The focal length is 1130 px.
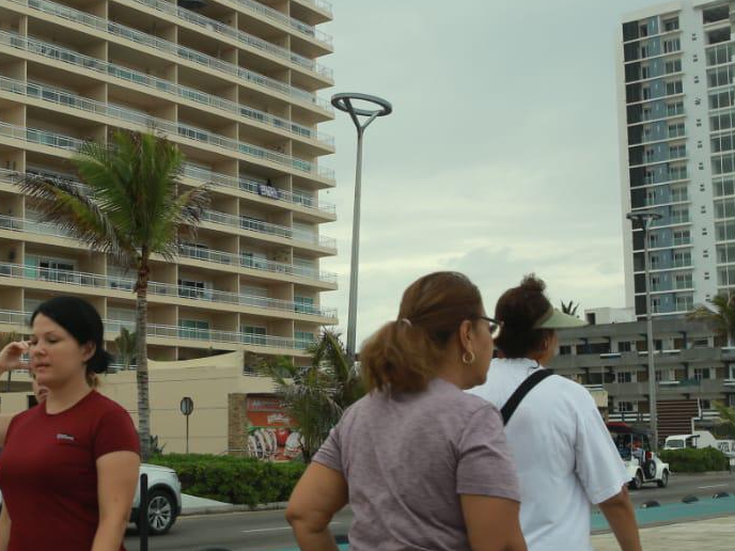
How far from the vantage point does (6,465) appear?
127 inches

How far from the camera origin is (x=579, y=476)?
3538mm

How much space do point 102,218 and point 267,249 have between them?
42.2m

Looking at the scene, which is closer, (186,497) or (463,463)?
(463,463)

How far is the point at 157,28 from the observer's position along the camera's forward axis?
211 ft

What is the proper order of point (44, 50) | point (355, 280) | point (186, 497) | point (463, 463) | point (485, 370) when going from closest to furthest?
point (463, 463) < point (485, 370) < point (186, 497) < point (355, 280) < point (44, 50)

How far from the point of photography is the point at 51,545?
3.15 meters

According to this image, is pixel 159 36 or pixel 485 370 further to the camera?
pixel 159 36

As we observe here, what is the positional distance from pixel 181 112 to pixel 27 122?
11.6 m

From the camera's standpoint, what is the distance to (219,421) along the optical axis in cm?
4071

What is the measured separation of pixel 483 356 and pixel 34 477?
1346 millimetres

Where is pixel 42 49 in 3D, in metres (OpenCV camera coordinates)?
(-16.27, -11.33, 55.35)

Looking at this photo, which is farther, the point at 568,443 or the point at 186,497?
the point at 186,497

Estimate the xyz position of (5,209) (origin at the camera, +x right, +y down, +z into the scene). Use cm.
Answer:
(-1780, -327, 5402)

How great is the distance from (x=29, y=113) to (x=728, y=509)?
42.0 meters

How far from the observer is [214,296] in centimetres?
6320

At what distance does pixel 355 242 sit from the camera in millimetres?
29965

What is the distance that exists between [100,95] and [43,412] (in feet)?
189

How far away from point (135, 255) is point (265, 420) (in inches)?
568

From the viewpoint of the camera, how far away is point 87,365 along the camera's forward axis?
135 inches

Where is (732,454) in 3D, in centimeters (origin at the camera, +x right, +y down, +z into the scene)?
(2212, 1102, 7172)

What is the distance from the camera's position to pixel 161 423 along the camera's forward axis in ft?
145

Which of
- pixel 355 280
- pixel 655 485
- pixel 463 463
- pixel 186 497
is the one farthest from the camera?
pixel 655 485
